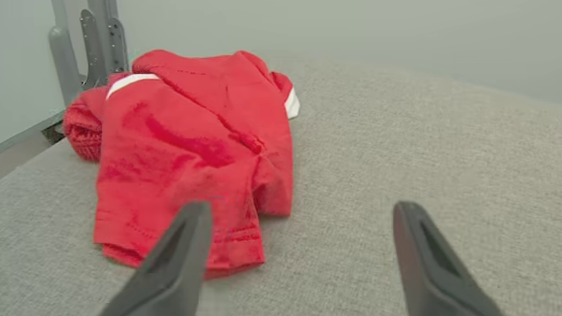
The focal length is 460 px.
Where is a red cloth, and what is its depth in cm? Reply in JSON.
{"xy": [182, 129], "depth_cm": 28.1}
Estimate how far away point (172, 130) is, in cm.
28.1
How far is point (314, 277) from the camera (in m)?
0.237
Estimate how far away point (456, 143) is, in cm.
34.8
